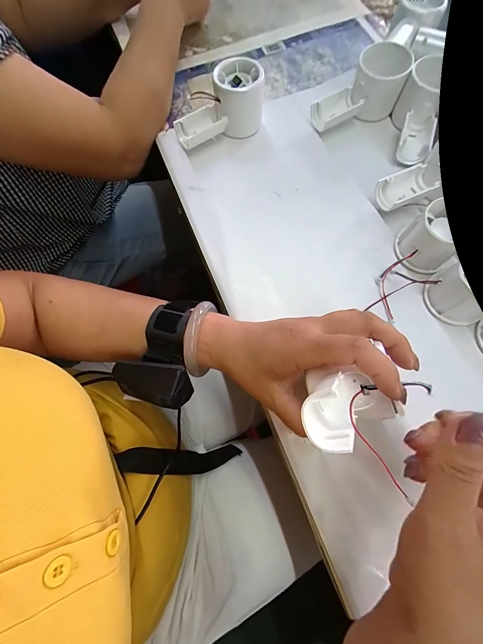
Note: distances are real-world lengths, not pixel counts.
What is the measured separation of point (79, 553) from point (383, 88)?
0.50 metres

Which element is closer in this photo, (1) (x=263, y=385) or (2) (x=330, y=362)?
(2) (x=330, y=362)

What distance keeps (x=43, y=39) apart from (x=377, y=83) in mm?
543

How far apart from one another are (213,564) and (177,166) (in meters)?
0.47

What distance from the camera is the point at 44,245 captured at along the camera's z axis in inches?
18.10

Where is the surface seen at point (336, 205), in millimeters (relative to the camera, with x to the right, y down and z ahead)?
(110, -136, 330)

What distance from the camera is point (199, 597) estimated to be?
308mm

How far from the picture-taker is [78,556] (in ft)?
0.50

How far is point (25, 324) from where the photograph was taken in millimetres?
253

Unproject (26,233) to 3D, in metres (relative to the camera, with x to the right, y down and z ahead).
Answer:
(-0.323, -0.132, 0.426)

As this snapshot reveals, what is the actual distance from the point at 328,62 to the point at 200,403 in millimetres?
520

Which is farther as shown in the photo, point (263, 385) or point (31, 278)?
point (31, 278)

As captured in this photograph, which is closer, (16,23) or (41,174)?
(41,174)

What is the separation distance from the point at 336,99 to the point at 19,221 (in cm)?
45.7

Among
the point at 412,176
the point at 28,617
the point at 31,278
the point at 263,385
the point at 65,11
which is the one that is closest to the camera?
the point at 28,617

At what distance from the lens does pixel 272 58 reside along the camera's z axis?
41.0cm

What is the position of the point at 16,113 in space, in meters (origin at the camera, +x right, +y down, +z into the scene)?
(-0.207, -0.192, 0.261)

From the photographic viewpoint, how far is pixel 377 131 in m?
0.36

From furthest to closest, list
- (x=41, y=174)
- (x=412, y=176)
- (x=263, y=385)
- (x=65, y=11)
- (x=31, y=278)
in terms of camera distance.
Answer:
(x=65, y=11), (x=41, y=174), (x=412, y=176), (x=31, y=278), (x=263, y=385)

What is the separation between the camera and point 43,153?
0.29 m

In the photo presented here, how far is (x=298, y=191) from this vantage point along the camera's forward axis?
1.118 ft

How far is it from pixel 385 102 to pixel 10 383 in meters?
0.47

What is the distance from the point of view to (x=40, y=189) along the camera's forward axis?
390 millimetres
